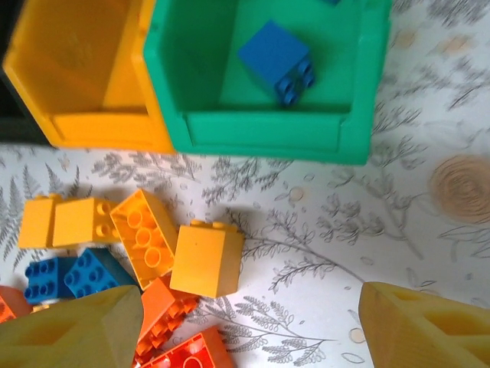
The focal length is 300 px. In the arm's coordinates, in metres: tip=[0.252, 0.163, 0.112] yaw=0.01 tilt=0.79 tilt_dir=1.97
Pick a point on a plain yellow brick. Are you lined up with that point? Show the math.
Plain yellow brick: at (205, 259)
Spot straight below the gripper: (307, 283)
Error right in the picture ≈ -0.052 m
Error up in the picture ≈ 0.015 m
Picture right, in the arm's axes = (cos(yaw), sin(yaw)) = (cos(0.01), sin(0.01)) = (1.000, 0.010)
Picture up, in the arm's axes = (-sin(yaw), cos(yaw)) = (-0.010, 1.000)
Move = error right × picture right + error up × picture up = -0.052 × (1.000, 0.010) + 0.015 × (-0.010, 1.000) = (-0.052, 0.014) m
Goal = tip + move = (0.252, 0.163) + (-0.052, 0.014) = (0.200, 0.177) m
Distance to move = √((-0.052)² + 0.014²) = 0.054 m
Lined up (within 0.02 m)? 0.054 ≥ 0.02, so no
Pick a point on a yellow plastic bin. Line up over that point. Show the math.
Yellow plastic bin: at (84, 130)
Spot straight below the gripper: (307, 283)
Error right in the picture ≈ -0.152 m
Error up in the picture ≈ 0.111 m
Picture right, in the arm's axes = (cos(yaw), sin(yaw)) = (cos(0.01), sin(0.01)) = (1.000, 0.010)
Picture up, in the arm's axes = (-sin(yaw), cos(yaw)) = (-0.010, 1.000)
Move = error right × picture right + error up × picture up = -0.152 × (1.000, 0.010) + 0.111 × (-0.010, 1.000) = (-0.153, 0.109) m
Goal = tip + move = (0.252, 0.163) + (-0.153, 0.109) = (0.099, 0.272) m
Distance to move = √((-0.153)² + 0.109²) = 0.188 m
Lined up before moving (within 0.02 m)? 0.188 ≥ 0.02, so no
